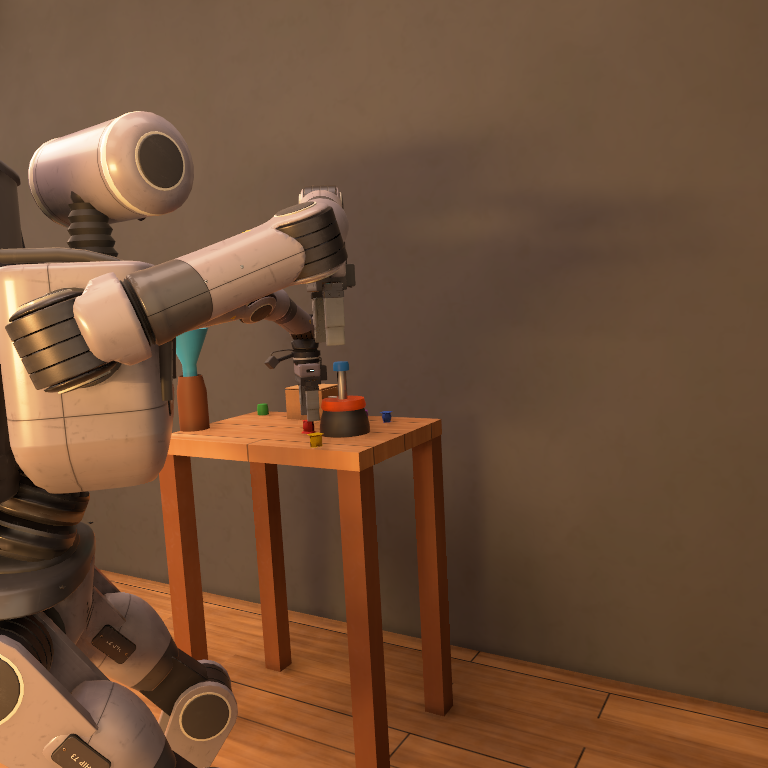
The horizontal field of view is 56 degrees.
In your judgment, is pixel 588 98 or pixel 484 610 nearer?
pixel 588 98

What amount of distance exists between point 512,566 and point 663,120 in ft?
4.17

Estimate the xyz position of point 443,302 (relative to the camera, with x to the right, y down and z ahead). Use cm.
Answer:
(17.5, -24.0, 212.2)

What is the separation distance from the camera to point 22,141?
297.1 cm

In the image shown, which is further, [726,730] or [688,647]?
[688,647]

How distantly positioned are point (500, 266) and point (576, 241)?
220mm

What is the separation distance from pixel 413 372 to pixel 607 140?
0.84m

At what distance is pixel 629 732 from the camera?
70.04 inches

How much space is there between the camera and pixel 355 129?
2192 mm

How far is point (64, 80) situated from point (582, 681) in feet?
9.20

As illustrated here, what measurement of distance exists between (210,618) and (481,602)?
99.2cm

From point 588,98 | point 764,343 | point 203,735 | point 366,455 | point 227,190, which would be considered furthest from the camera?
point 227,190

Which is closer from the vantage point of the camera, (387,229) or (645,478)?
(645,478)

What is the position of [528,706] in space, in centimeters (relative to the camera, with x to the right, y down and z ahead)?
(38.3, 85.5, 191.2)

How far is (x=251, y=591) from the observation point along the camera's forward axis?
2.67 meters

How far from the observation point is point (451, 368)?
84.18 inches

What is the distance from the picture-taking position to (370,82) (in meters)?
2.15

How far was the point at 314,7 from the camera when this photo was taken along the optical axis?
2.21 meters

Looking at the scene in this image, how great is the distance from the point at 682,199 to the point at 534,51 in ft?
1.82

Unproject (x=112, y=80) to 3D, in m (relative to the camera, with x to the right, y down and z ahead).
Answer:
(-1.005, -1.123, 2.671)

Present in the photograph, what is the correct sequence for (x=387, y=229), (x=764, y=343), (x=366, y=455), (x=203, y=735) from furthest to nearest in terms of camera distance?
(x=387, y=229) > (x=764, y=343) > (x=366, y=455) > (x=203, y=735)

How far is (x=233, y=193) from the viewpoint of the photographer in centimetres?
245.8

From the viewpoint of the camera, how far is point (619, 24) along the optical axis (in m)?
1.78
